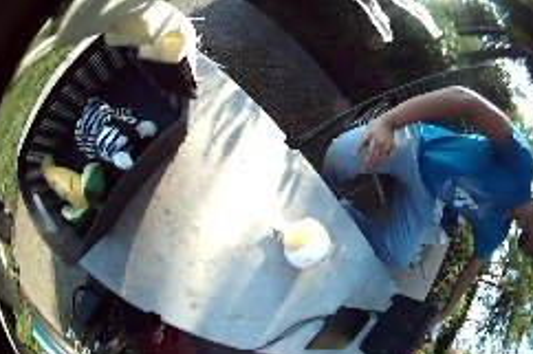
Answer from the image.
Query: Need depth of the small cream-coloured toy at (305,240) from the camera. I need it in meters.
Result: about 0.369 meters
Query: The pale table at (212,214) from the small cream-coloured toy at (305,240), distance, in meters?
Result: about 0.216 meters
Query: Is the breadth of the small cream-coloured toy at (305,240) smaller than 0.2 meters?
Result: yes
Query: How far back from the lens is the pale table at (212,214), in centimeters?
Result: about 35.4 centimeters
